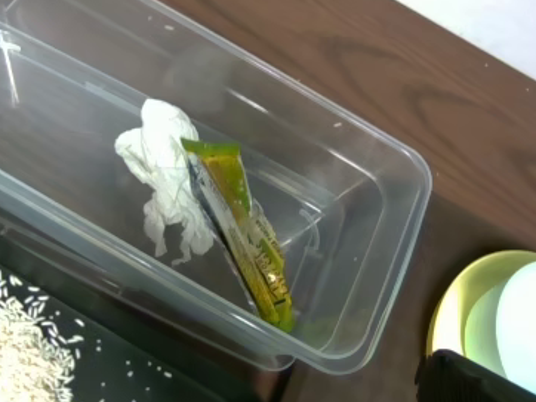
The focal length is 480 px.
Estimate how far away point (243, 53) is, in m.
0.27
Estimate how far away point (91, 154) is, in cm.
34.3
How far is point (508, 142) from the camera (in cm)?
43.2
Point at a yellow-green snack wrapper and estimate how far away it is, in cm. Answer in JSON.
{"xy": [215, 164], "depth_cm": 31.1}
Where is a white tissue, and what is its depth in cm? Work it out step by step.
Pixel: (148, 148)
Opposite edges: (143, 106), (197, 255)
Apparent size = √((197 − 143)² + (255 − 106)²) = 158 px
Physical size ≈ 10.4 cm
Distance from the camera = focal length × physical size ÷ apparent size = 480 × 10.4 ÷ 158 = 31.6 cm
